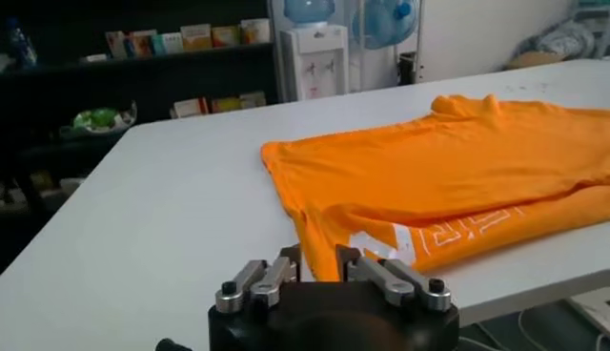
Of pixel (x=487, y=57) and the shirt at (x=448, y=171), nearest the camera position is the shirt at (x=448, y=171).
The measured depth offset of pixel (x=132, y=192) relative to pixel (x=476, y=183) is 2.6in.
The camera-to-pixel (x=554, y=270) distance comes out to 10.1in.
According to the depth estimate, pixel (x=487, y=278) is 10.0in from the camera.
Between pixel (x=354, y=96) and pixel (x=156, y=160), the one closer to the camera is pixel (x=156, y=160).
